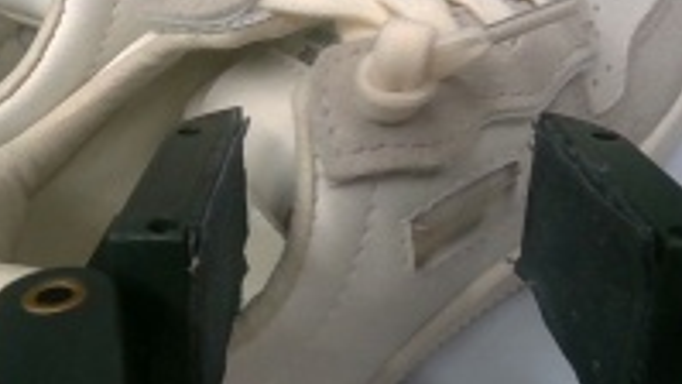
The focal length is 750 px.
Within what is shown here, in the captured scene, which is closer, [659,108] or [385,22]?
[385,22]

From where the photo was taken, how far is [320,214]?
9.2 centimetres

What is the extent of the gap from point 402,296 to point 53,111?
0.187 ft

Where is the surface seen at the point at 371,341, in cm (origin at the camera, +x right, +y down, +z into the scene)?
(0.4, 2.0, 10.2)

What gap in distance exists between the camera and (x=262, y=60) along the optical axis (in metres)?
0.109

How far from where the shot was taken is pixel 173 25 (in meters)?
0.105

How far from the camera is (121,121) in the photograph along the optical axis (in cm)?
11.4

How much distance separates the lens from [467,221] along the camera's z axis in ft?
0.346

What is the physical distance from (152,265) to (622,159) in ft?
0.167

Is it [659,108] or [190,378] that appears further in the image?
[659,108]

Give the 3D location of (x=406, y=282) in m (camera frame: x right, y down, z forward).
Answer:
(0.009, 0.012, 0.102)

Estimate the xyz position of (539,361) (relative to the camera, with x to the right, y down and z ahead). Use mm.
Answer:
(36, 31, 140)

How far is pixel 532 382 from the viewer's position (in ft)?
0.453

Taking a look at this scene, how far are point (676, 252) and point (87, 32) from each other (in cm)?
8.8

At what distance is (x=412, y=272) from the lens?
10.2 cm

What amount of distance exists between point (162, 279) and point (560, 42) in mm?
70

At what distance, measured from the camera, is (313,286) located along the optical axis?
93mm

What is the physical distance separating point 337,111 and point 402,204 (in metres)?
0.015

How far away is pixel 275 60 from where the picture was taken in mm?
108
